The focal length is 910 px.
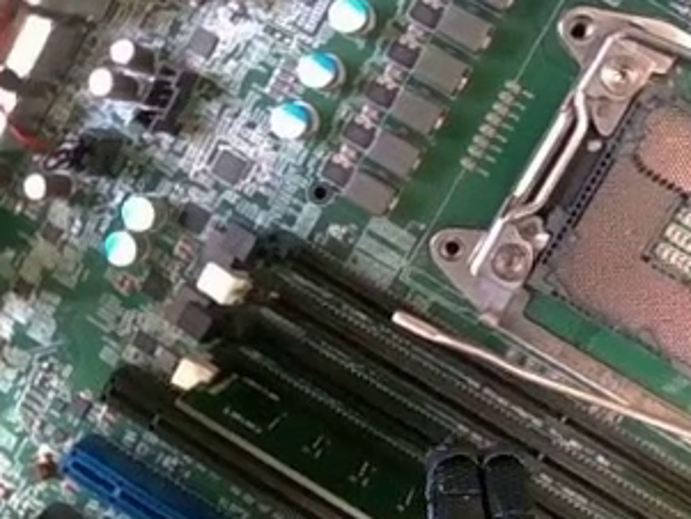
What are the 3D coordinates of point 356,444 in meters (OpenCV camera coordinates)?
(0.003, 0.041, 0.205)

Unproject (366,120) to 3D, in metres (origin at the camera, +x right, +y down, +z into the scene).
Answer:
(0.005, -0.031, 0.204)

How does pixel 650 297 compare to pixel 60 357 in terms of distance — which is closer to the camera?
pixel 650 297

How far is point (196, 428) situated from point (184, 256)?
0.040 metres

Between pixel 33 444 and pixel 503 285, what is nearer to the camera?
pixel 503 285

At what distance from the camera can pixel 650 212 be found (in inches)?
7.52

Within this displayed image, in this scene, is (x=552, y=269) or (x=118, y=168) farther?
(x=118, y=168)

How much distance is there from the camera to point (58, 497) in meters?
0.232

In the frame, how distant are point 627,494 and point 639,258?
0.053 metres

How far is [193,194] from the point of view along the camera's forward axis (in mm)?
214

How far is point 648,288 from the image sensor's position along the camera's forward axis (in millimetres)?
193

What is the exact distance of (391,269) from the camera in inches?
8.13

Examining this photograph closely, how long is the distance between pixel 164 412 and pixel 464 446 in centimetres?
6.9

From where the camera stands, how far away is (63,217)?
0.729ft

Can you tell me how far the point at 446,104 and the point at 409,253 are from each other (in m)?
0.035

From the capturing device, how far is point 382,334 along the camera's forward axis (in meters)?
0.208

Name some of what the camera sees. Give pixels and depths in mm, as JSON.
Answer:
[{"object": "motherboard", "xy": [368, 125], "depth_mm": 204}]

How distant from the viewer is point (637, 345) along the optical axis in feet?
0.644
